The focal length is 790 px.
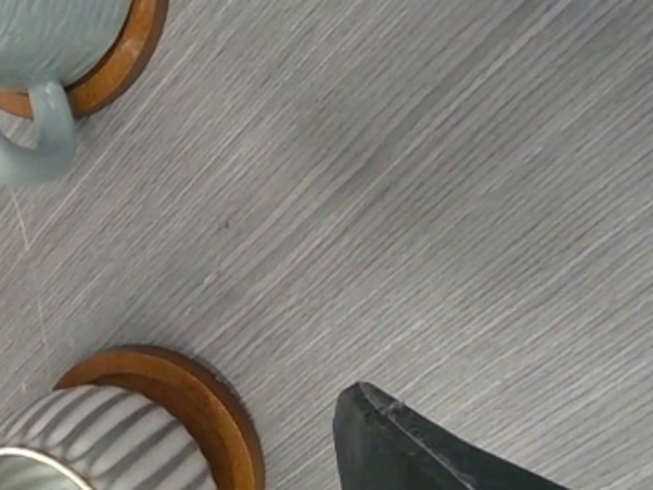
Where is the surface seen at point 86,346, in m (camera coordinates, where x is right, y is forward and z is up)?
(-0.110, 0.350, -0.047)

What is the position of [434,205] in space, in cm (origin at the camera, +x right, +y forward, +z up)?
(3.7, 30.3, 1.4)

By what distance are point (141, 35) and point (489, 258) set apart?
158 millimetres

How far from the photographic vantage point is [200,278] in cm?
33.1

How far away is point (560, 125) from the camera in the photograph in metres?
0.29

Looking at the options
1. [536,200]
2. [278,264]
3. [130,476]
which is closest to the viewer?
[130,476]

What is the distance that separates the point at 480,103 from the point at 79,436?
0.18 metres

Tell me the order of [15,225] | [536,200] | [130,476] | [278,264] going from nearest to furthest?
1. [130,476]
2. [536,200]
3. [278,264]
4. [15,225]

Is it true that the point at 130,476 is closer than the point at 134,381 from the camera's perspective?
Yes

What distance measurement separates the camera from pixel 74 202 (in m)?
0.34

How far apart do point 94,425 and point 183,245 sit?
0.289ft

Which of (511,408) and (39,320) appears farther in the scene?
(39,320)

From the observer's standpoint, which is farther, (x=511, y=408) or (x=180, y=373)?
(x=180, y=373)

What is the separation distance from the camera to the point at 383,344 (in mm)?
314

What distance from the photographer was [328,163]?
31.1cm

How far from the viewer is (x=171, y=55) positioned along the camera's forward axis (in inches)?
12.67

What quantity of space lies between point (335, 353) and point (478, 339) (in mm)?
54

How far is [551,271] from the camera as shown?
0.969 feet

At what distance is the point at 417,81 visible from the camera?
29.9 centimetres

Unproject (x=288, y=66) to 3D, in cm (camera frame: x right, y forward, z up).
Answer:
(-1.6, 31.1, 6.8)

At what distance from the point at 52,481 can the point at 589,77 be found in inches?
10.27

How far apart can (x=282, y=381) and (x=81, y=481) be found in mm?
99

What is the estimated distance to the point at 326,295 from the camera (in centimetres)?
31.8
